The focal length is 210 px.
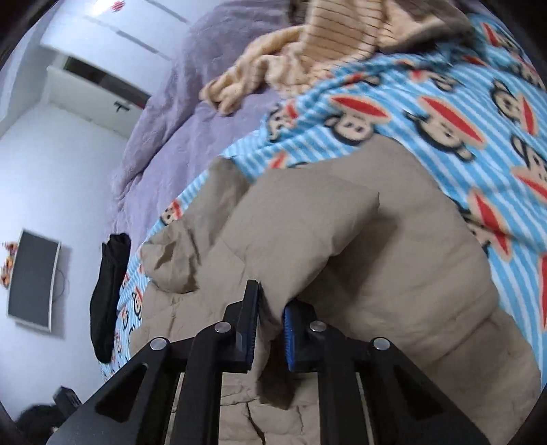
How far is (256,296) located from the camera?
102 mm

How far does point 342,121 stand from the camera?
21.6 centimetres

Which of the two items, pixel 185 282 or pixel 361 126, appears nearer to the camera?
pixel 361 126

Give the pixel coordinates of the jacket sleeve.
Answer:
(302, 222)

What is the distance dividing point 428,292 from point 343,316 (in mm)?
57

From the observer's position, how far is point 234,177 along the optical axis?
261 millimetres

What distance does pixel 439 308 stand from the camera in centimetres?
8.3

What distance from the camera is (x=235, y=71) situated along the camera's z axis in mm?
349

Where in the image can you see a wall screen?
(32, 277)

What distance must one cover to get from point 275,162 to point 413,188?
189mm

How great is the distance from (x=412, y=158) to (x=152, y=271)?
1.213 feet

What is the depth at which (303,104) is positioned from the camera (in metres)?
0.25

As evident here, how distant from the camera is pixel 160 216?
1.527 feet

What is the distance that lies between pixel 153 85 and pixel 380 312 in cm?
218.6

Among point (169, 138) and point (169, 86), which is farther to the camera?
point (169, 138)

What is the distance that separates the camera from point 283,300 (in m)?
0.10

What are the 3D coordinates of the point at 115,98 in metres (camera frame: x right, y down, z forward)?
(-1.473, -1.300, 1.298)

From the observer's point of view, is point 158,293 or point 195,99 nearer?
point 158,293

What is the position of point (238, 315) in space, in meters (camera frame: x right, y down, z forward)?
(-0.013, 0.038, 0.089)
